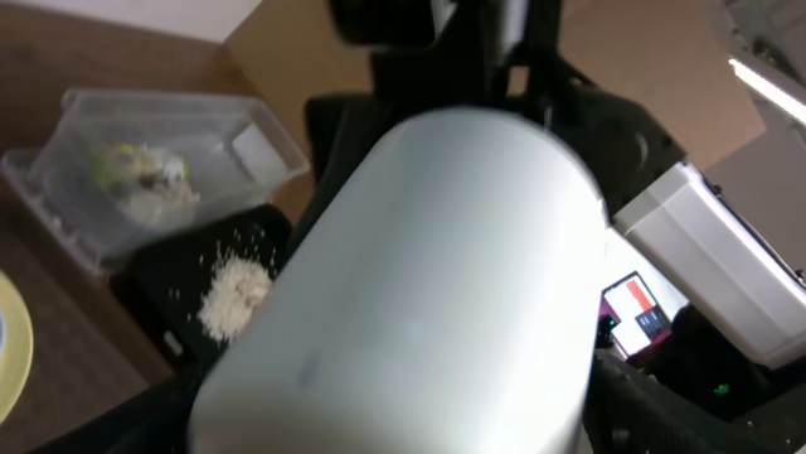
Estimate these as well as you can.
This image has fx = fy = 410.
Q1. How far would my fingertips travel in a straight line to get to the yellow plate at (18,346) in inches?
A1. 13.4 inches.

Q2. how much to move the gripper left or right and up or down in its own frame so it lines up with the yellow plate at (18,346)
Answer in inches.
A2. 10.9 inches left, 5.1 inches down.

